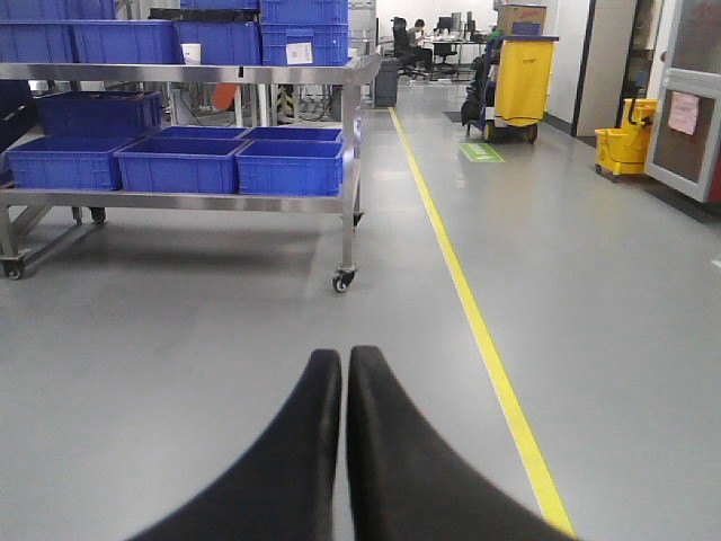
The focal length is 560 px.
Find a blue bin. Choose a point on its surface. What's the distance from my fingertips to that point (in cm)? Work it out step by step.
Where the fingertips would meet: at (349, 384), depth ≈ 12.0 cm
Blue bin: at (276, 168), depth ≈ 208.6 cm
Forward = object depth - fingertip depth = 208.6 - 12.0 = 196.6 cm
Right of the fingertips ≈ -26.8 cm
Down from the fingertips ≈ -31.7 cm
Total distance = sqrt(forward^2 + right^2 + down^2) = sqrt(196.6^2 + (-26.8)^2 + (-31.7)^2) = 200.9 cm
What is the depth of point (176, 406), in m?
1.599
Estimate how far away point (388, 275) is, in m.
2.424
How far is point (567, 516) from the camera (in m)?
1.281
